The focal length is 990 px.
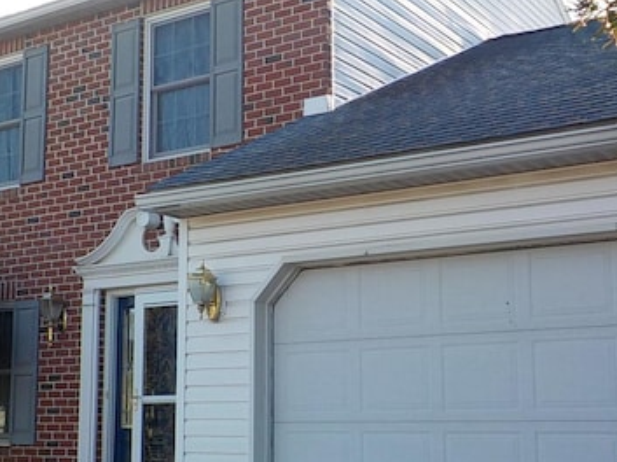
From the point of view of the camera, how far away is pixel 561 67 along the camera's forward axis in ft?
25.3

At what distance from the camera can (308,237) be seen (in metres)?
6.99

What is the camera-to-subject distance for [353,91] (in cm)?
931

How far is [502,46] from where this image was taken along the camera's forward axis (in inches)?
391

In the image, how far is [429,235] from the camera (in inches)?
256

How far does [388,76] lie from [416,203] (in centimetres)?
363

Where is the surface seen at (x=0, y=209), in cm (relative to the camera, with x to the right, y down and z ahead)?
(-334, -23, 1080)

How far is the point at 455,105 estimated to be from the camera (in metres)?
7.38

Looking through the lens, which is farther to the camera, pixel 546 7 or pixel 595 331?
pixel 546 7

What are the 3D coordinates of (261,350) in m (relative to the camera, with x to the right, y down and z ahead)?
(-0.34, 0.86, 7.05)

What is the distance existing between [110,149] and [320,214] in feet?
12.5

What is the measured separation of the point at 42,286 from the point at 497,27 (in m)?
6.80

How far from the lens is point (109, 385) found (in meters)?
9.64

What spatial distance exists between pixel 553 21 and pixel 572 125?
33.4ft

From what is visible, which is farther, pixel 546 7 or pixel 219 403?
pixel 546 7

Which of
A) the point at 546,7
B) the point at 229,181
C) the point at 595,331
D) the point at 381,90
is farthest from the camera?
the point at 546,7

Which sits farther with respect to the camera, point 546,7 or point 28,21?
point 546,7

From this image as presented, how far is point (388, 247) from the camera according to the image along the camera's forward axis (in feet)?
21.9

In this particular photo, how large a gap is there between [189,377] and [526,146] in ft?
9.95

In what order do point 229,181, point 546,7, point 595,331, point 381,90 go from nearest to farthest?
point 595,331 → point 229,181 → point 381,90 → point 546,7

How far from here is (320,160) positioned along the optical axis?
22.2ft

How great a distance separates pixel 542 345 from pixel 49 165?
6246 mm

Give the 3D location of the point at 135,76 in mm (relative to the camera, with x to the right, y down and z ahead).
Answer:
(-1748, -1561, 10084)
